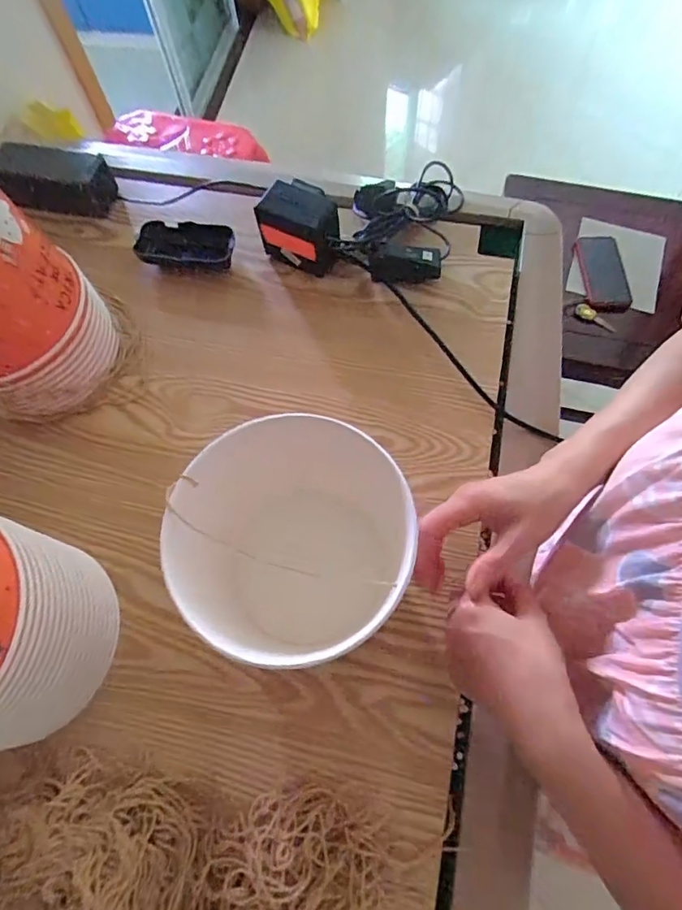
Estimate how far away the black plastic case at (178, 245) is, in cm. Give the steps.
Opposite edges: (135, 241), (234, 247)
Physical size: about 11.4 cm
Size in the image = sqrt((234 - 135)^2 + (247 - 241)^2) = 99 px
Focal length: about 500 px
Distance = focal length * physical size / size in the image = 500 * 11.4 / 99 = 57.6 cm
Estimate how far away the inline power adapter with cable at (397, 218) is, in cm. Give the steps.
Opposite edges: (352, 201), (464, 201)
Physical size: about 12.6 cm
Size in the image = 464 - 352 = 112 px
Distance = focal length * physical size / size in the image = 500 * 12.6 / 112 = 56.2 cm
